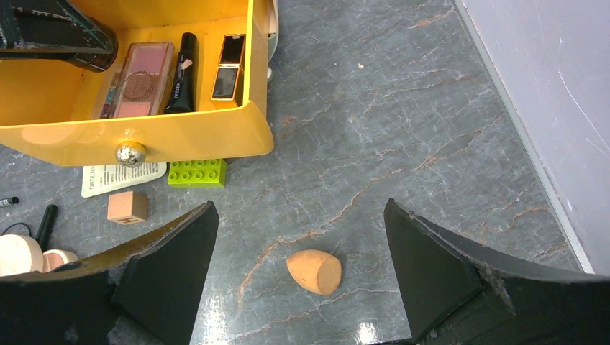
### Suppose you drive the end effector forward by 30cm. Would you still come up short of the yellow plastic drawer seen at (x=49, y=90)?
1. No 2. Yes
1

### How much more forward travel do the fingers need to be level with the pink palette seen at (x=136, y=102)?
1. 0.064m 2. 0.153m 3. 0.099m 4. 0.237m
2

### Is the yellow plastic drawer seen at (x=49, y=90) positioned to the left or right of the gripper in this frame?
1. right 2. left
2

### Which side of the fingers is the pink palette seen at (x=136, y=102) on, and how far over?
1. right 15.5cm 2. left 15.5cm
2

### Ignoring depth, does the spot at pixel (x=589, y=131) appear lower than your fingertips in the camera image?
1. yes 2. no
2

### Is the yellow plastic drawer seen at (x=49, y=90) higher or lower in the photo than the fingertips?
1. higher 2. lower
1

